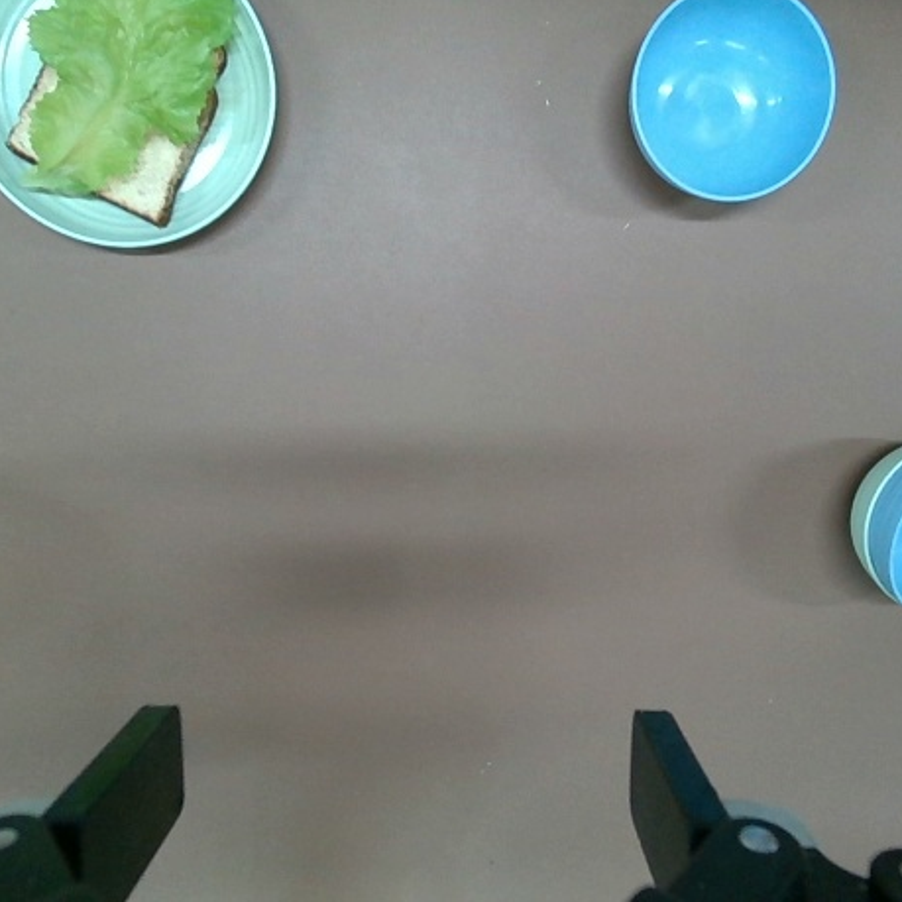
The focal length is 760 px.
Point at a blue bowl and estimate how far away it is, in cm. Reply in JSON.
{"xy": [733, 81], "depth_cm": 52.0}
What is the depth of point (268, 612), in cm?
57.1
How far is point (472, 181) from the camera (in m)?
0.53
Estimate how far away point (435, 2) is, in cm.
50.4
